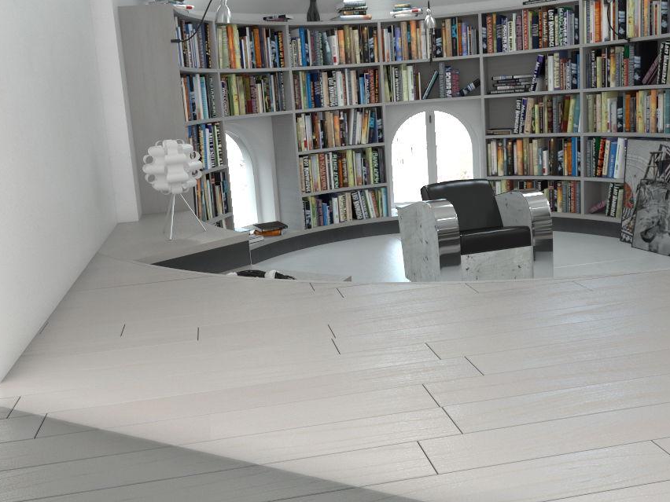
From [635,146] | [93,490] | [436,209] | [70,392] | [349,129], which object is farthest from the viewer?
[349,129]

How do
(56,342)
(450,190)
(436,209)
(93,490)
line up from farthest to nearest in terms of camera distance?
(450,190)
(436,209)
(56,342)
(93,490)

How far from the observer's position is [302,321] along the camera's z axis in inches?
87.6

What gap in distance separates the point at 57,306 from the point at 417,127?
30.3 metres

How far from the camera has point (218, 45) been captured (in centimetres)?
551

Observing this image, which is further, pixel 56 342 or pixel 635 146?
pixel 635 146

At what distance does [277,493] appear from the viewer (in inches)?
50.5

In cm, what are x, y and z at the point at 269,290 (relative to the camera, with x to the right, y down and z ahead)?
(-25, 15, 261)

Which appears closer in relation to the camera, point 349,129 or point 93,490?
point 93,490

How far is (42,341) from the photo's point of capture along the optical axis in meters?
2.21

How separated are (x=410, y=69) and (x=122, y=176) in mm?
3304

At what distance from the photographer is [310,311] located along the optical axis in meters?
2.32

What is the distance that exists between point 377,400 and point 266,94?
15.7ft

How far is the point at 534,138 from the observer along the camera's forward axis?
6.71m

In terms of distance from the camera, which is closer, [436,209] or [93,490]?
[93,490]

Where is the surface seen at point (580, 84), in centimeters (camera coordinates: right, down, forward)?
(213, -144, 601)

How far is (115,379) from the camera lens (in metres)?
1.86

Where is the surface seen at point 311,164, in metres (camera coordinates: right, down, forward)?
(-0.22, -0.81, 6.47)

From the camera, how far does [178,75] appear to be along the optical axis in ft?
14.9

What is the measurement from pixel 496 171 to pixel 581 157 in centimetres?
81

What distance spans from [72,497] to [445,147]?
105 ft

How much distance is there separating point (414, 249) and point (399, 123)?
2592 mm

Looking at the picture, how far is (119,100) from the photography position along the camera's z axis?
425 cm
